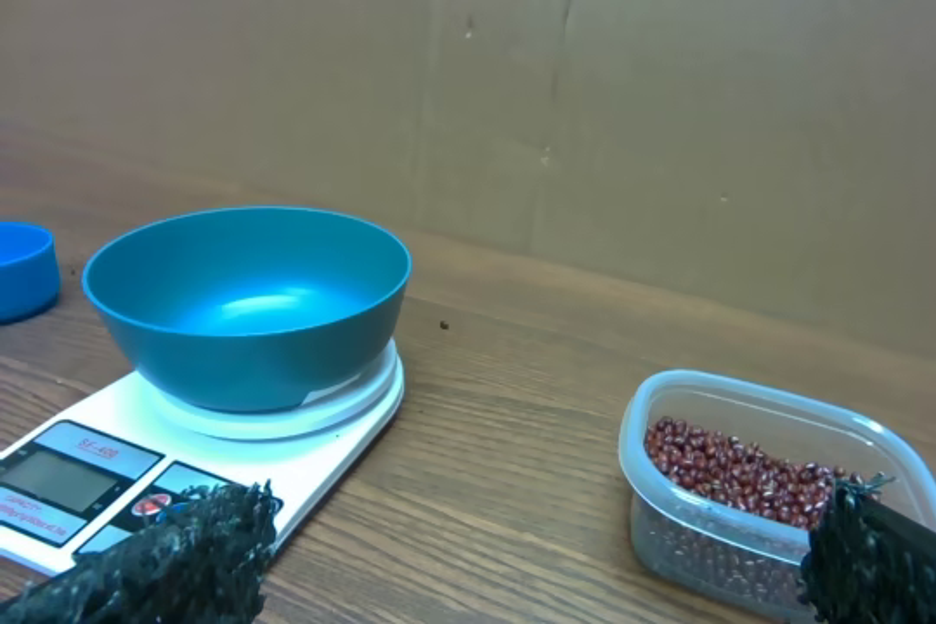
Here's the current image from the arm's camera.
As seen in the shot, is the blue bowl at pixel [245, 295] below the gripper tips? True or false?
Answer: false
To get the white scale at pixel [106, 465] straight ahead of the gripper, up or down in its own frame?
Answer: down
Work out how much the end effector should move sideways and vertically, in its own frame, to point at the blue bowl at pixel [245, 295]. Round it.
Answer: left 21 cm, down 8 cm
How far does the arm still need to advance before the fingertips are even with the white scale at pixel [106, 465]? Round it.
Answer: 15 cm
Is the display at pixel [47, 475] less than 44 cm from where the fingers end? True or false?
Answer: true
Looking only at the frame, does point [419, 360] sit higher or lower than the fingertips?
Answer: higher
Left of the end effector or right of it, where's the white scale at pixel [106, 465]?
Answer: left
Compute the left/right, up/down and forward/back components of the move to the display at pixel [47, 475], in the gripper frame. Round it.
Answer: left 25 cm, down 12 cm, forward 14 cm
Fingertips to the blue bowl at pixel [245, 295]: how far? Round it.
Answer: 36 cm
